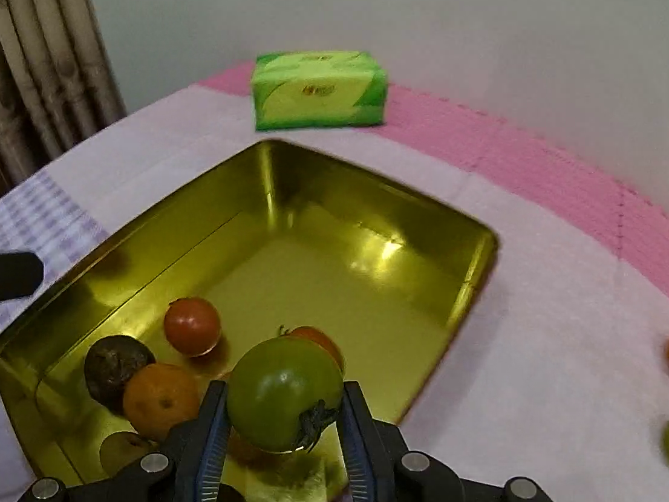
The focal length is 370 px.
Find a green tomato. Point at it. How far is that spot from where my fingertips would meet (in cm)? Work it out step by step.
Where the fingertips would meet: at (286, 398), depth ≈ 12.9 cm
Green tomato: at (279, 380), depth ≈ 10.2 cm
Forward = object depth - fingertip depth = 10.2 - 12.9 = -2.7 cm
Right of the fingertips ≈ -0.2 cm
Down from the fingertips ≈ -1.3 cm
Distance = √(forward² + right² + down²) = √((-2.7)² + (-0.2)² + (-1.3)²) = 3.0 cm
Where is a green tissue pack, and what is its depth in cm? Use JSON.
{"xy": [296, 88], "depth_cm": 31.4}
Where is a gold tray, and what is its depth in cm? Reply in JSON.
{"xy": [290, 236], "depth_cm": 24.8}
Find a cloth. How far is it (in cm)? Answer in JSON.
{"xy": [551, 386], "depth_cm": 16.4}
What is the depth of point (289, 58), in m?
0.329
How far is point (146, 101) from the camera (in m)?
0.888
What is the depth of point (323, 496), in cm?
14.7
